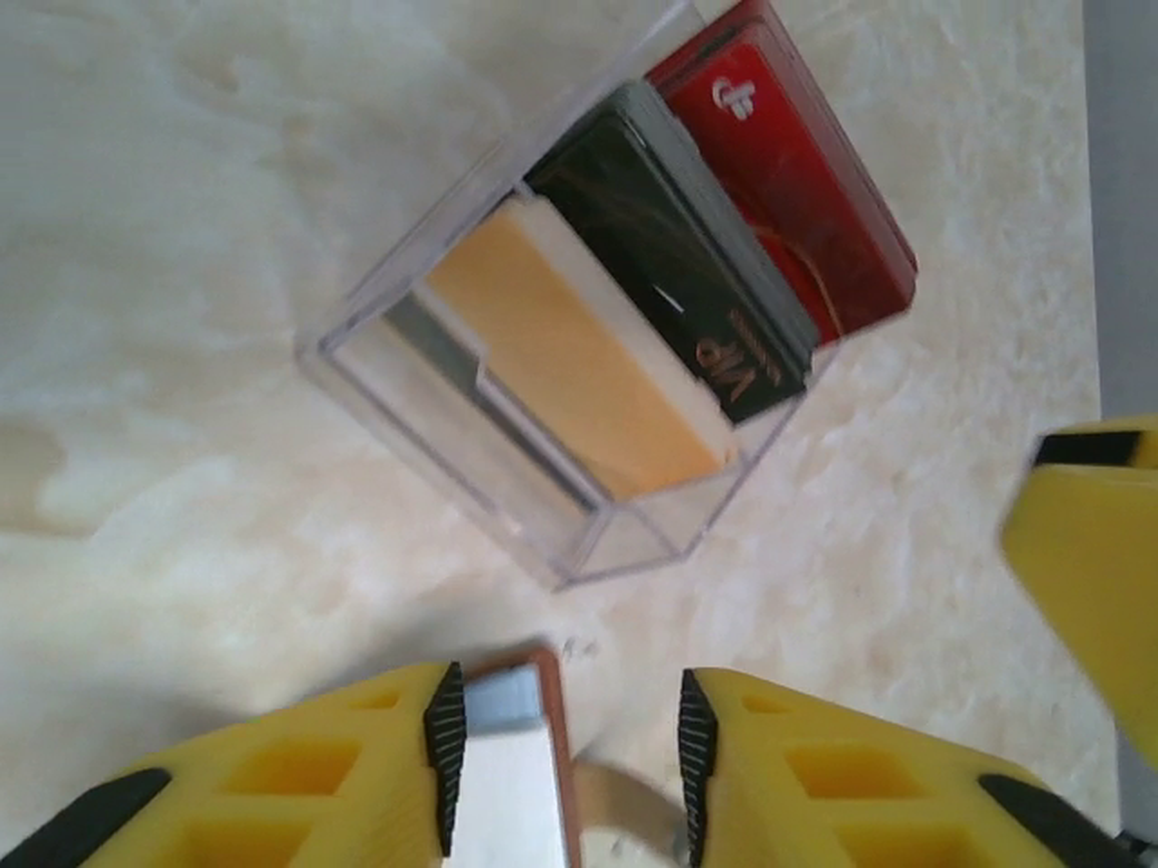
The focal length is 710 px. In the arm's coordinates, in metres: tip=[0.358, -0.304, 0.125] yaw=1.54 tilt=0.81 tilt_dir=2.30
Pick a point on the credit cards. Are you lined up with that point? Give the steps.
Credit cards: at (697, 272)
Spot straight below the gripper: (314, 595)
Gap right in the picture ≈ 0.070 m
Gap up in the picture ≈ 0.080 m
Picture right, in the arm's axes = (cos(yaw), sin(yaw)) = (cos(1.54), sin(1.54)) = (0.031, 1.000)
Picture up, in the arm's axes = (-sin(yaw), cos(yaw)) = (-1.000, 0.031)
Move = gap right * picture right + gap up * picture up = 0.070 * (0.031, 1.000) + 0.080 * (-1.000, 0.031) = (-0.078, 0.072) m
New position = tip + move = (0.358, -0.304) + (-0.078, 0.072) = (0.280, -0.232) m
Length of the move = sqrt((-0.078)^2 + 0.072^2) = 0.106 m
Lined up (within 0.02 m)? 0.106 >= 0.02, so no
